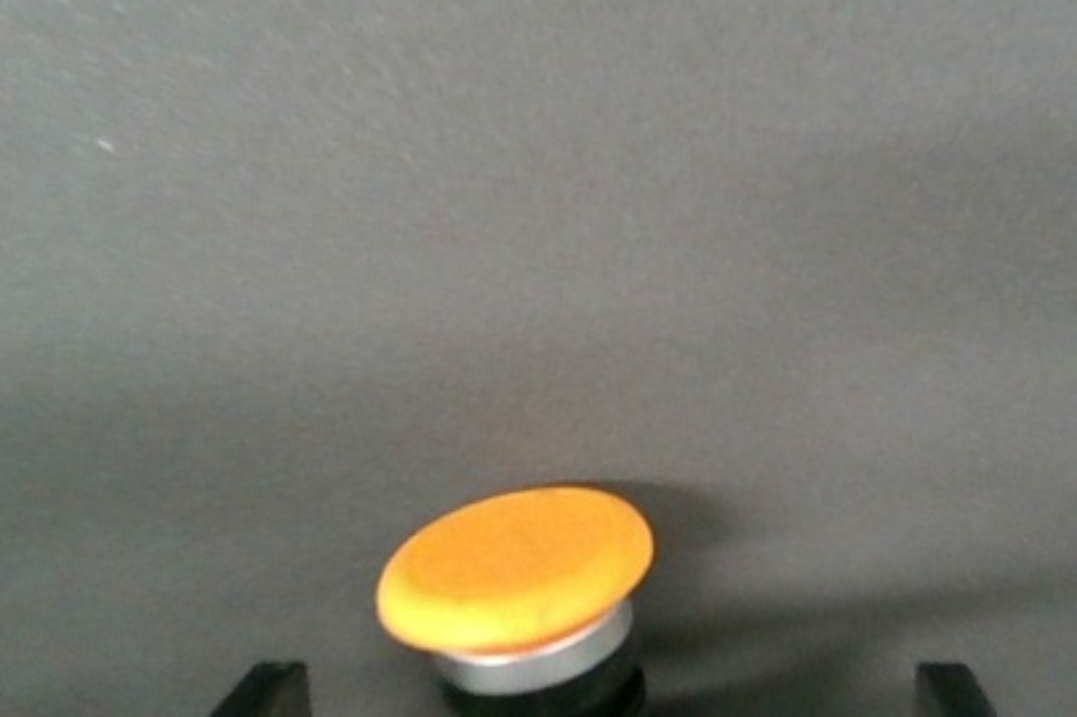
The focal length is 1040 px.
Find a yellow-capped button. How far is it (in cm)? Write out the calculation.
Pixel: (513, 571)
Opposite edges: (379, 606), (651, 538)
Span in pixels = √((651 - 379)² + (606 - 538)²) = 280 px
Actual span ≈ 3.9 cm
Distance = focal length × actual span / span in pixels = 1040 × 3.9 / 280 = 14.5 cm
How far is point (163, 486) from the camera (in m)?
0.17
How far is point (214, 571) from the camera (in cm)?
17.1
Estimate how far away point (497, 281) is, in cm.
15.7
